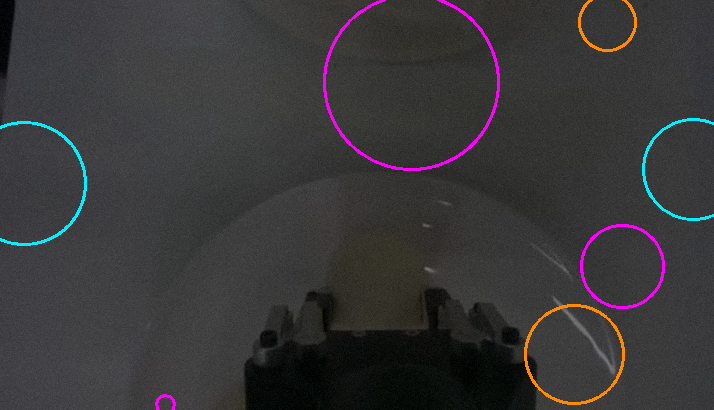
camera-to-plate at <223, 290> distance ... 0.235 m.
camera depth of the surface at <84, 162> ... 0.240 m.
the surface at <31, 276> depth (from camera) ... 0.237 m.
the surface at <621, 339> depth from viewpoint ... 0.247 m.
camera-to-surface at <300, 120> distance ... 0.245 m.
